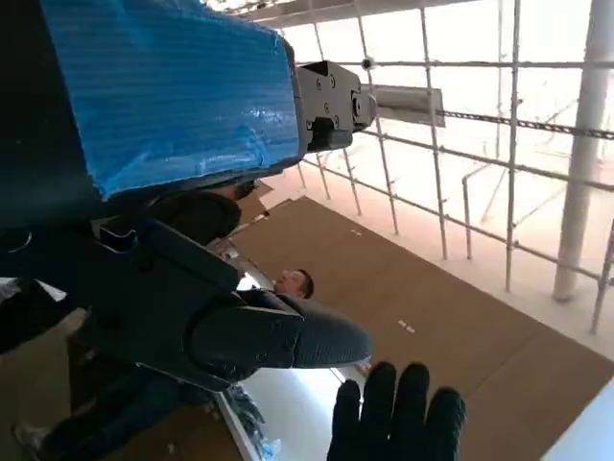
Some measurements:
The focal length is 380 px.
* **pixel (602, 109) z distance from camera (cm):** 179
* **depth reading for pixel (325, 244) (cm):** 302
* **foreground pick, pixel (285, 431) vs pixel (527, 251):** pixel (285, 431)
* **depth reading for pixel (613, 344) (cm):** 209
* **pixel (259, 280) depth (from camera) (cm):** 296
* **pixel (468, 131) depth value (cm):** 262
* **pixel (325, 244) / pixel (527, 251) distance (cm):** 146
